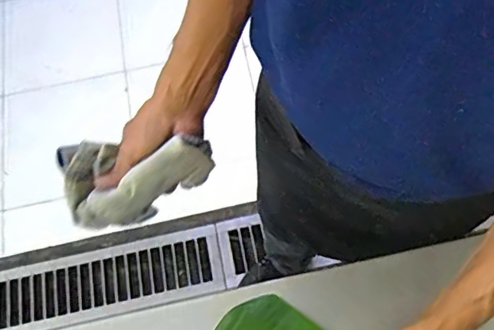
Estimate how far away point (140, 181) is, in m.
0.497
